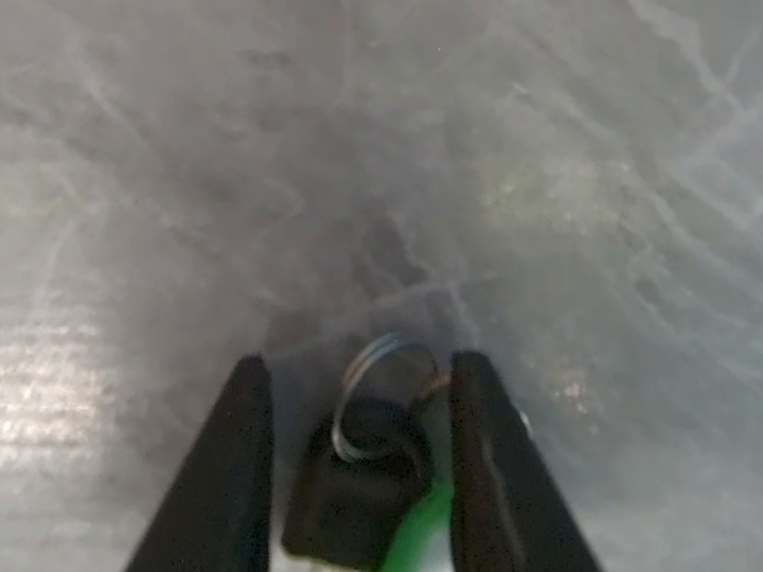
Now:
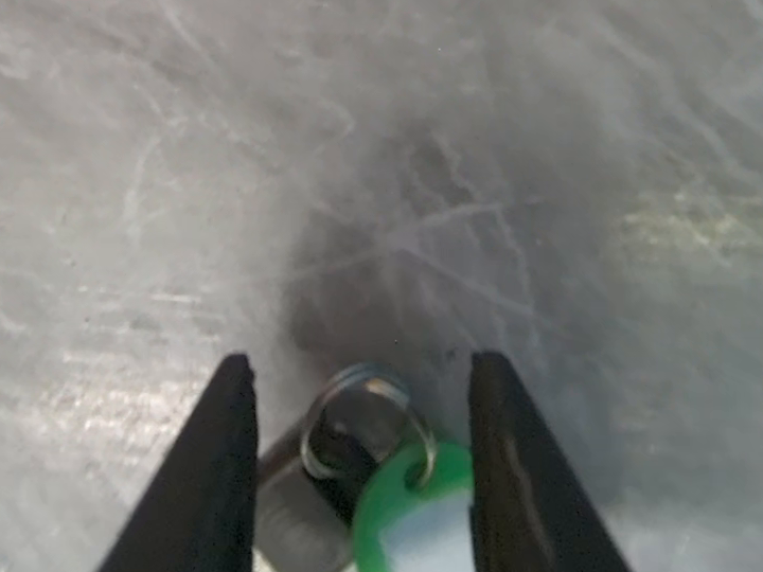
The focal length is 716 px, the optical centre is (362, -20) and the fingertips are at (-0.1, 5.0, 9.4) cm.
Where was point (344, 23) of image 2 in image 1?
[294, 95]
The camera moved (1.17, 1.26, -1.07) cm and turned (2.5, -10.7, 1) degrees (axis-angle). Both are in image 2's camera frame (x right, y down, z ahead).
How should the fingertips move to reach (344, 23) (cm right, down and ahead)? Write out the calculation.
Same point in image 1: (294, 95)
Lens distortion: small
Corrected for the turn = (294, 95) rotated by (-2.5, 10.7, -1) degrees = (430, 127)
Parallax in y = 127 - 23 = 104 px
Pixels from centre = 127 - (-20) = 147 px
Depth = (focal length * move down - pixels from centre * move ahead) / parallax = (716 * 1.26 - 147 * (-1.07)) / 104 = (902.16 - (-157.29)) / 104 = 1059.45 / 104 = 10.2 cm
Right of the camera = (x - centre x) * depth / focal length = (344 - 362) * 10.2 / 716 = -0.3 cm
Down from the camera = (y - centre y) * depth / focal length = (23 - (-20)) * 10.2 / 716 = 0.6 cm
Offset = (right, down, depth) - fingertips = (-0.3, 0.6, 10.2) - (-0.1, 5.0, 9.4) = (-0.2, -4.4, 0.8) cm
If I closed now, would that point be between the fingertips? no
